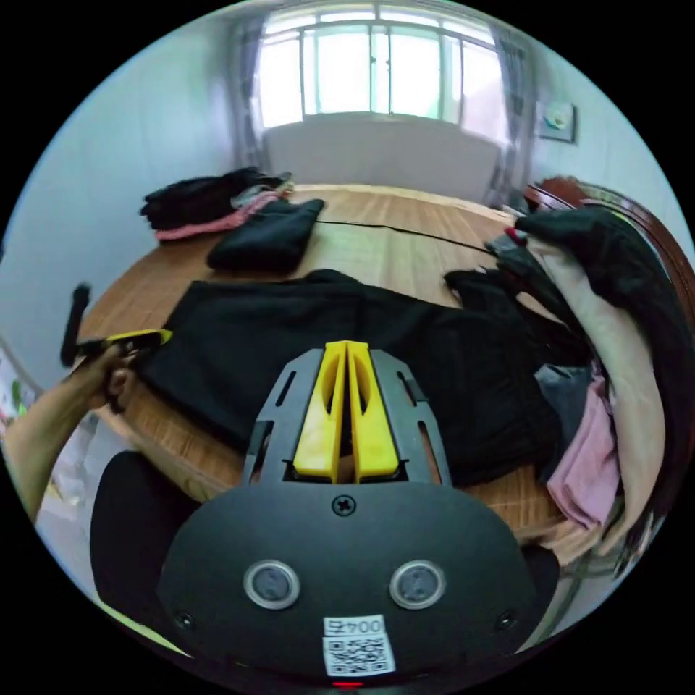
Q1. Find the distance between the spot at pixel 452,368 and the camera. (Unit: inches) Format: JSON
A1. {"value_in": 10.4}

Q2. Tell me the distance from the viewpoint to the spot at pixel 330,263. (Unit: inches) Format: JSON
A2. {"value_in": 17.7}

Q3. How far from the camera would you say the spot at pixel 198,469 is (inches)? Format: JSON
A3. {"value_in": 7.2}

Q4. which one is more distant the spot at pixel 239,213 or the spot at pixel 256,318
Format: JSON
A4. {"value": "spot at pixel 239,213"}

